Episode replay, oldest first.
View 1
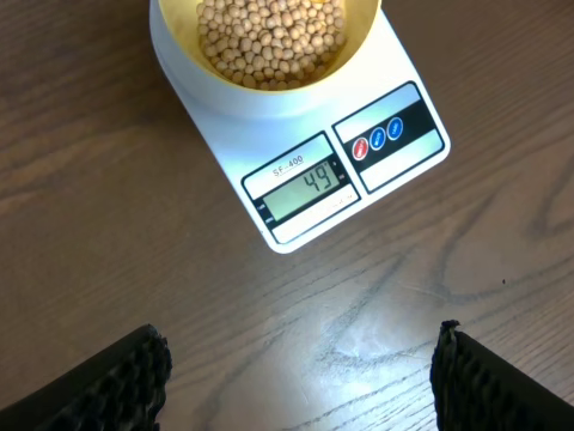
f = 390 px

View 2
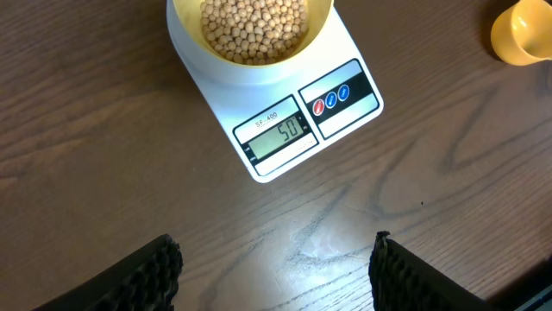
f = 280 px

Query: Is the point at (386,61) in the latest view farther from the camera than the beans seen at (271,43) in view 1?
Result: yes
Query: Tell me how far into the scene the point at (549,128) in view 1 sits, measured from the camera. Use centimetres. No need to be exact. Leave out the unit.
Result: 29
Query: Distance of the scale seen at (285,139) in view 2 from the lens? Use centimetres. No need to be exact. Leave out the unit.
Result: 27
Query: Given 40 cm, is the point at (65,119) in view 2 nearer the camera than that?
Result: yes
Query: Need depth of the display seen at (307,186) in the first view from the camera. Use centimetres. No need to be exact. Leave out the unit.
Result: 27
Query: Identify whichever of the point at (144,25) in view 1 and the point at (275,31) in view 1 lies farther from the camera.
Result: point at (144,25) in view 1
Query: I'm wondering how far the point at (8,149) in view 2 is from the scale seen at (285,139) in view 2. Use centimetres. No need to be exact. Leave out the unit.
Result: 27
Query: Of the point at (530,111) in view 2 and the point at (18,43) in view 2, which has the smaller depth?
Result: point at (18,43) in view 2
